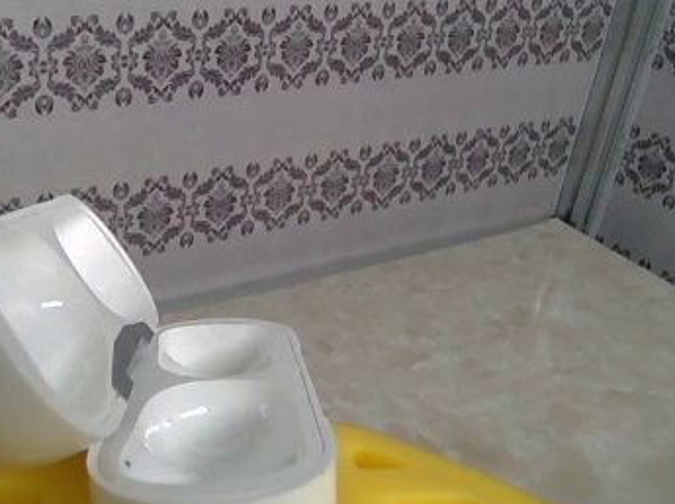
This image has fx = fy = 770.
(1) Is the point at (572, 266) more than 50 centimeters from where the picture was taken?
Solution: Yes.
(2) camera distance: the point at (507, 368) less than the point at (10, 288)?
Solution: No.
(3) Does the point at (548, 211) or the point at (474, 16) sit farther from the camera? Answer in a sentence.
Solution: Ranking the point at (548, 211) and the point at (474, 16) by depth, the farther comes out as the point at (548, 211).
